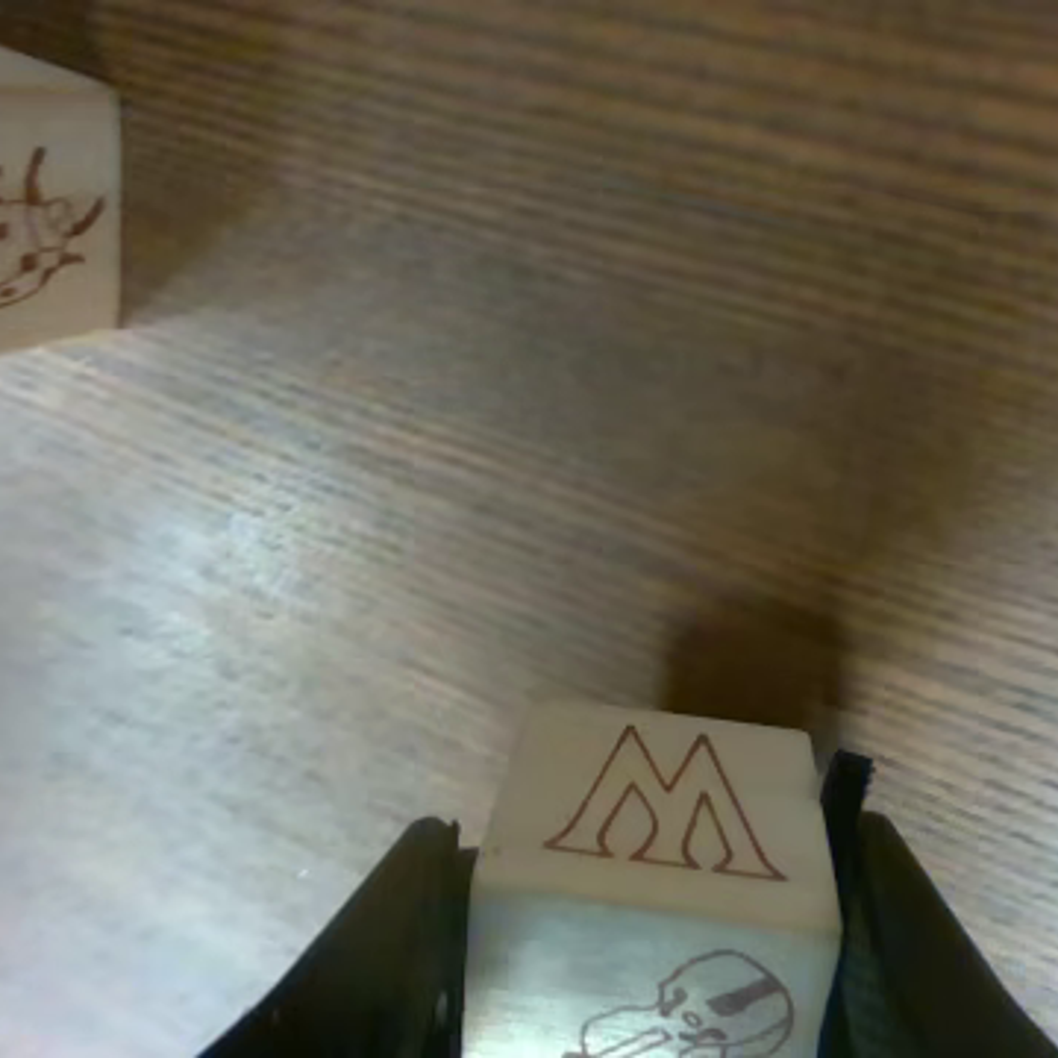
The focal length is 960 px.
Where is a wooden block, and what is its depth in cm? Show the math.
Position in the image: (656, 927)
Opposite edges: (474, 881), (833, 881)
Size in the image = 833 − 474 = 359 px
Physical size ≈ 2.9 cm
Depth = focal length × physical size / size in the image = 960 × 2.9 / 359 = 7.8 cm
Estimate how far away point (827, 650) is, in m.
0.10
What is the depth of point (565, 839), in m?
0.08
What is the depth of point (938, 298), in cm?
8.6
